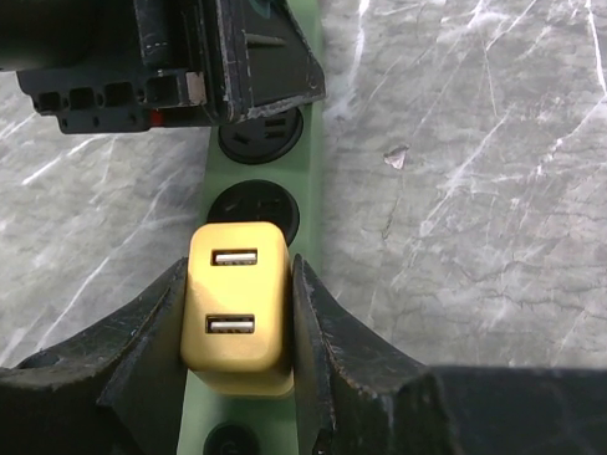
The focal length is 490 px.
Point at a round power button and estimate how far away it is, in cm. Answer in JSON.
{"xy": [231, 444], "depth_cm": 13.8}
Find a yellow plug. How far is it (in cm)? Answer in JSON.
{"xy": [235, 335], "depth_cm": 11.8}
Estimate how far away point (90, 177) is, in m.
0.228
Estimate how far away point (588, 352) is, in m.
0.151
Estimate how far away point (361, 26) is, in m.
0.230
